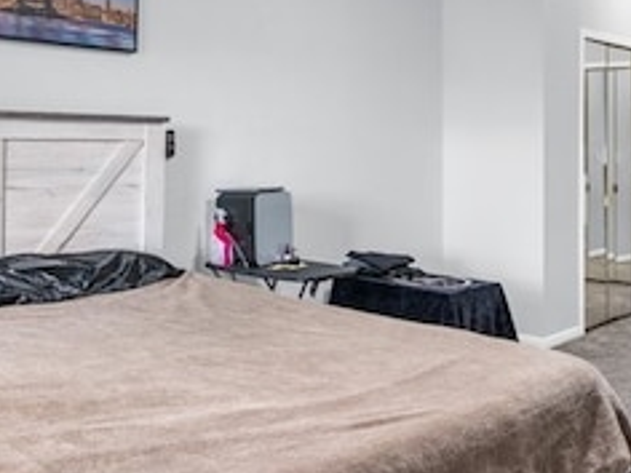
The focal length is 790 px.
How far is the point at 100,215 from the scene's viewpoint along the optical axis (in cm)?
325

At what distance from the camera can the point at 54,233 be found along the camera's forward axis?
309 centimetres

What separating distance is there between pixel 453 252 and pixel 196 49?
2.37 meters

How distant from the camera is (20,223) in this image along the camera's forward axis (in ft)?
9.77

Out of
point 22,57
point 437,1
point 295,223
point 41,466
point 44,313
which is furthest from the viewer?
point 437,1

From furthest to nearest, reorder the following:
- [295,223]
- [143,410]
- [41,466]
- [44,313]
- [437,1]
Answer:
[437,1] > [295,223] > [44,313] > [143,410] > [41,466]

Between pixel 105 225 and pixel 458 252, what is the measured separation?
2.69 meters

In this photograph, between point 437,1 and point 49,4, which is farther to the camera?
point 437,1

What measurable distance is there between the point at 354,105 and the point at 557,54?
1363 mm

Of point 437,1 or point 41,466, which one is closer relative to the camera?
point 41,466

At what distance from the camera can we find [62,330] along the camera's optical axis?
2.30m

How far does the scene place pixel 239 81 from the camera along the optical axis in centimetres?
392

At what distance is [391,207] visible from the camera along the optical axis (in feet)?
16.1

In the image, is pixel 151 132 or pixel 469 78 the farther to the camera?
pixel 469 78

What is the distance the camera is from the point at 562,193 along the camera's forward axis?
514 cm

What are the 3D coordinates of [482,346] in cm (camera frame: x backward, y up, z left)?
(-225, -28, -43)

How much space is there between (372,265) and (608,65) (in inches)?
107

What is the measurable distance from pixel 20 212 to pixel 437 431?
1.99 m

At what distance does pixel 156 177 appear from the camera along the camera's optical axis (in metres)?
3.42

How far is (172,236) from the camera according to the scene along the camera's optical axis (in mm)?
3736

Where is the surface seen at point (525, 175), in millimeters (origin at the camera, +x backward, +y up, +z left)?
(-4966, 393, -1229)

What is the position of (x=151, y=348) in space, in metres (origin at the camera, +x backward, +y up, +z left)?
(-2.16, -0.30, 0.46)

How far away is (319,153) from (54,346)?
251 centimetres
